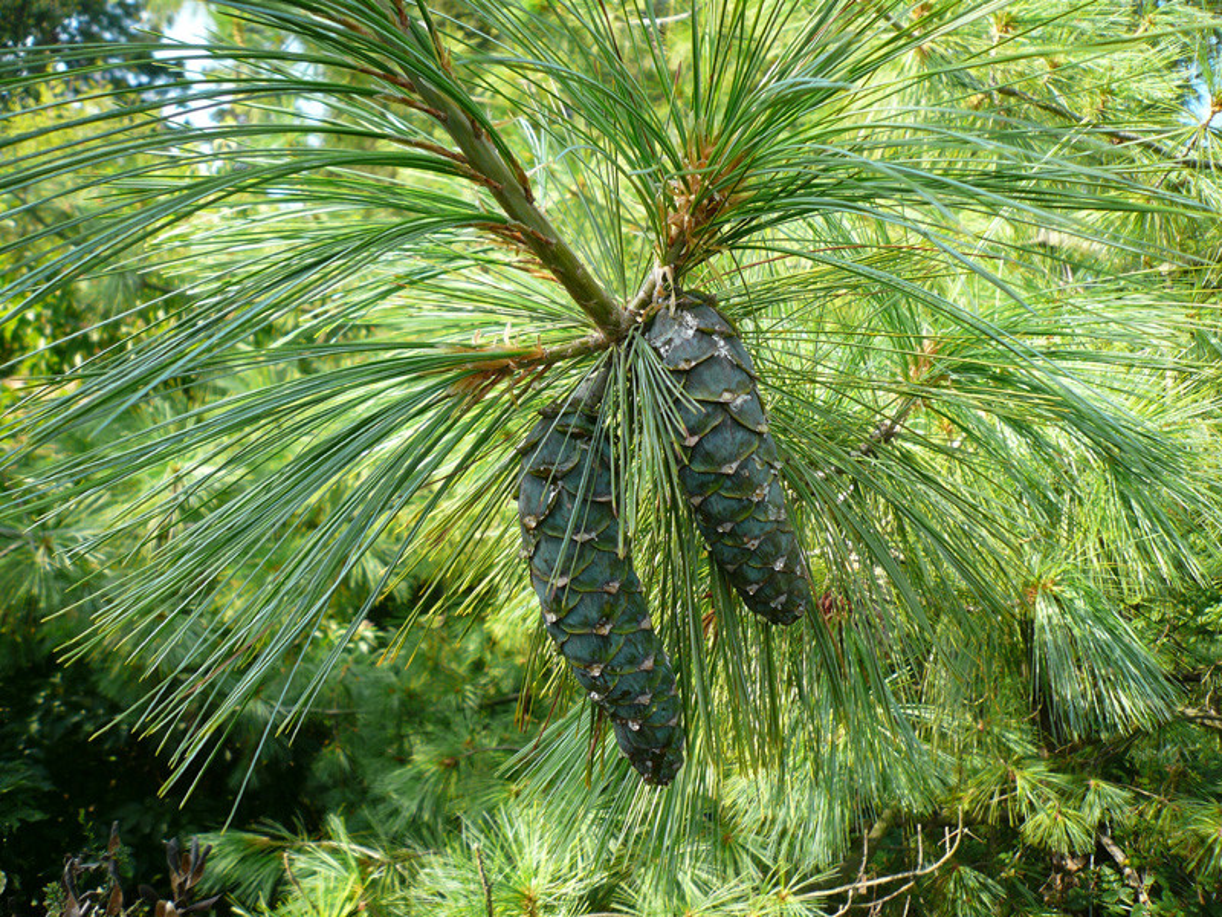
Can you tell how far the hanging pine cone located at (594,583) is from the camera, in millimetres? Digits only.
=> 427
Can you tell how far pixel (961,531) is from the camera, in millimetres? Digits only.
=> 548
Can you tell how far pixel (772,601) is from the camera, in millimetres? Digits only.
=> 443
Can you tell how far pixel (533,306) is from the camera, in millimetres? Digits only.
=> 542
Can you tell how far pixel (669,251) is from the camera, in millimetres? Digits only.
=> 462
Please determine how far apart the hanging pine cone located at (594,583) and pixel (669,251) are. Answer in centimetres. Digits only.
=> 15.0
